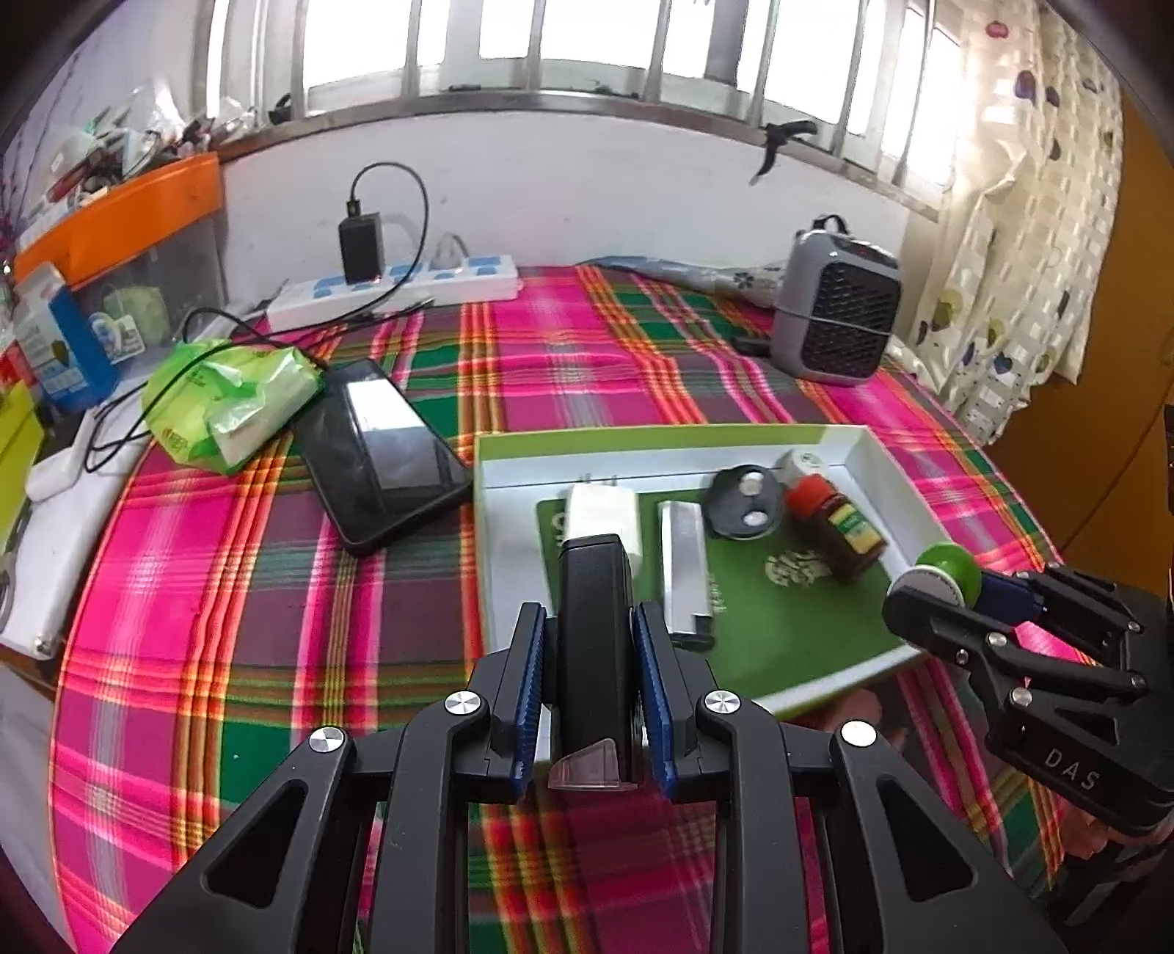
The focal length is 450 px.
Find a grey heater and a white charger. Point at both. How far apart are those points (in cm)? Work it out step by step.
Grey heater: pixel (837, 299), depth: about 29.0 cm
White charger: pixel (596, 508), depth: about 19.8 cm
Offset across the image: about 25.1 cm
Depth offset = 29.0 - 19.8 = 9.2 cm
Total distance = sqrt(offset across the image^2 + depth offset^2) = sqrt(25.1^2 + 9.2^2) = 26.7 cm
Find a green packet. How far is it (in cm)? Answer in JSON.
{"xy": [218, 415], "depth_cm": 18.9}
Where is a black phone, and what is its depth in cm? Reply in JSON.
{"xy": [385, 472], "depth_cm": 21.9}
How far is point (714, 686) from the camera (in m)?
0.083
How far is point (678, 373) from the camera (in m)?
0.320
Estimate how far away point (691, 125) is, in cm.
38.7
